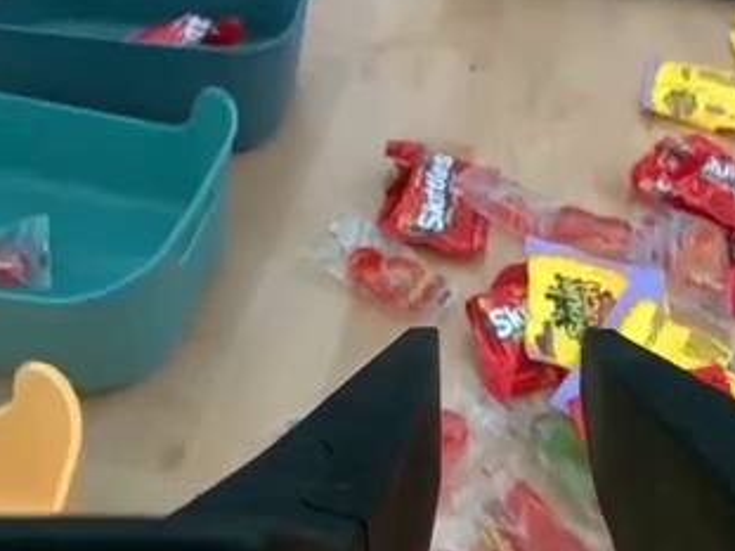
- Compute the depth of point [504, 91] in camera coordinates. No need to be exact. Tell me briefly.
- The depth is 53cm.
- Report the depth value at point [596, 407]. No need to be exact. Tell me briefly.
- About 10cm from the camera.
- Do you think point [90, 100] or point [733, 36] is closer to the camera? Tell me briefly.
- Point [90, 100] is nearer the lens.
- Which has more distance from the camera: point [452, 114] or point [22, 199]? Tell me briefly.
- The more distant is point [452, 114].
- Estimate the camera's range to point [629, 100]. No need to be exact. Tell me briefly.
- Estimated at 53cm.
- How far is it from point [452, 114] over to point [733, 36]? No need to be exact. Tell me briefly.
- I get 27cm.
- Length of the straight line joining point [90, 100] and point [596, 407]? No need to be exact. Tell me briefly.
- About 39cm apart.
